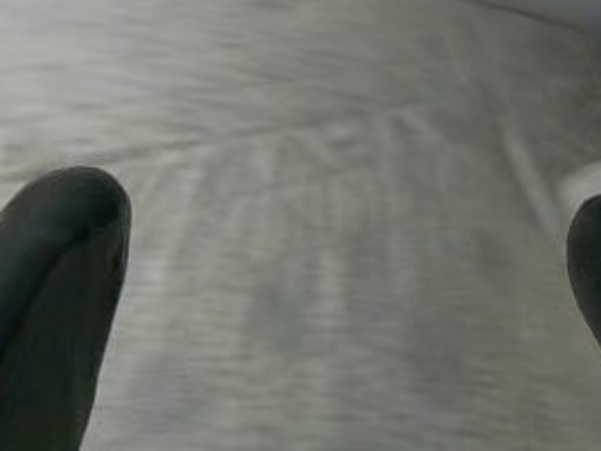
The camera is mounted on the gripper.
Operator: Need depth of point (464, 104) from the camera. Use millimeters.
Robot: about 1016 mm
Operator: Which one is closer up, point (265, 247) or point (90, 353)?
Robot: point (90, 353)
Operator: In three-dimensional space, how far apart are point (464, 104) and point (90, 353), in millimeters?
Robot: about 979 mm
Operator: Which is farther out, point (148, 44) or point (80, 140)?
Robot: point (148, 44)
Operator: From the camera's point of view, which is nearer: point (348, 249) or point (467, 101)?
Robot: point (348, 249)
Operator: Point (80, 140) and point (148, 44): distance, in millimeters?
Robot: about 244 mm
